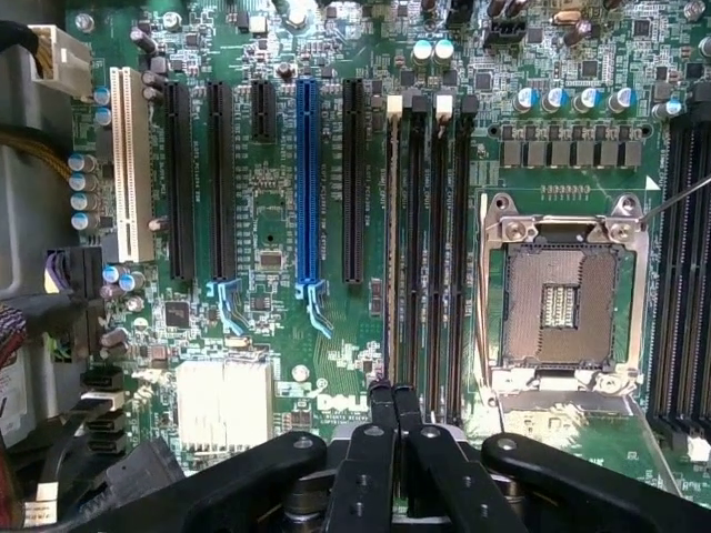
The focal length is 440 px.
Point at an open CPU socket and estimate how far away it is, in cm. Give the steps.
Position in the image: (561, 299)
Edge pixels: (562, 389), (563, 215)
Size in pixels = sqrt((563 - 562)^2 + (389 - 215)^2) = 174 px
True size: about 8.0 cm
Depth = focal length * true size / size in pixels = 440 * 8.0 / 174 = 20.2 cm
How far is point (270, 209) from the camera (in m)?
0.21
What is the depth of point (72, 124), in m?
0.21
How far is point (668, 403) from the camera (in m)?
0.20
